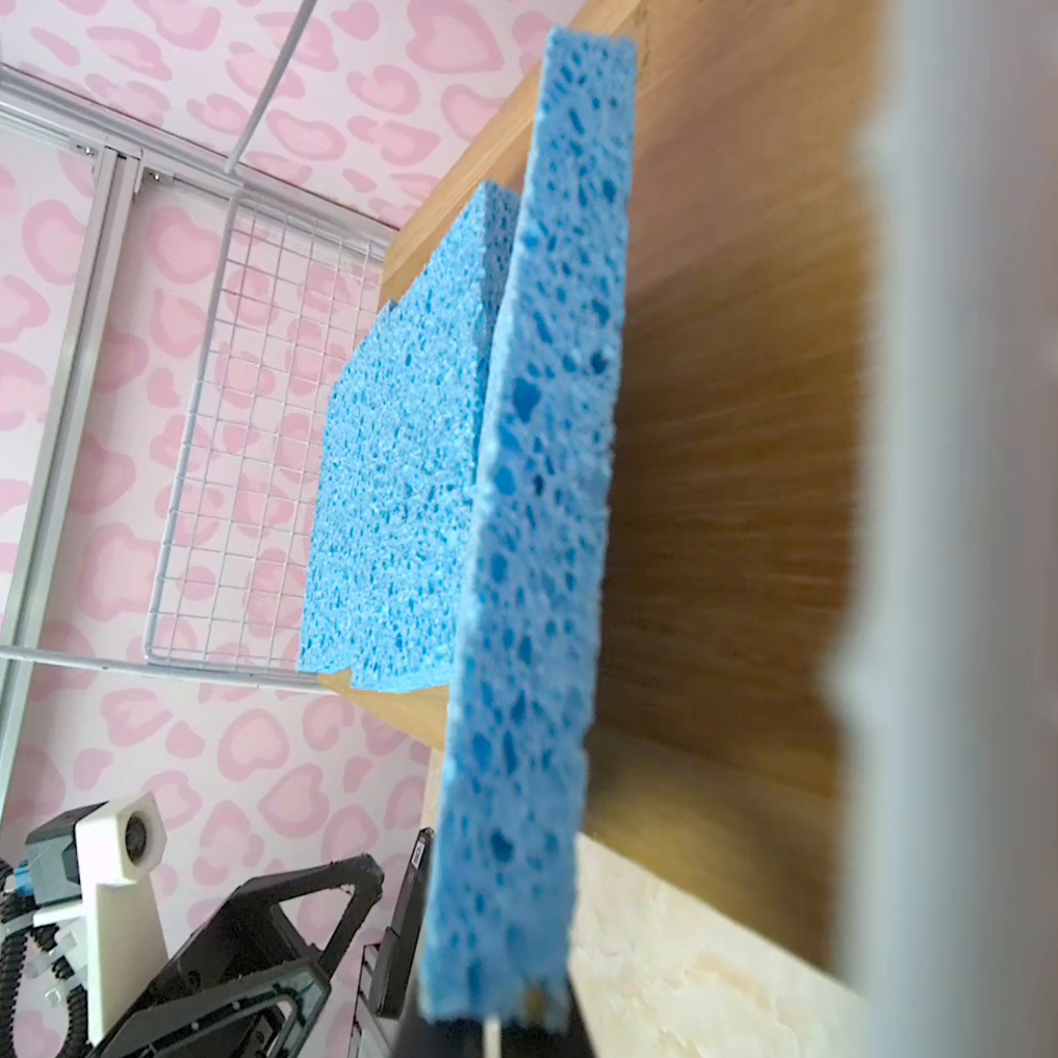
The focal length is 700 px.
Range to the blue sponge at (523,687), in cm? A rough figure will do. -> 7 cm
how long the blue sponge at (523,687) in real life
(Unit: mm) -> 111 mm
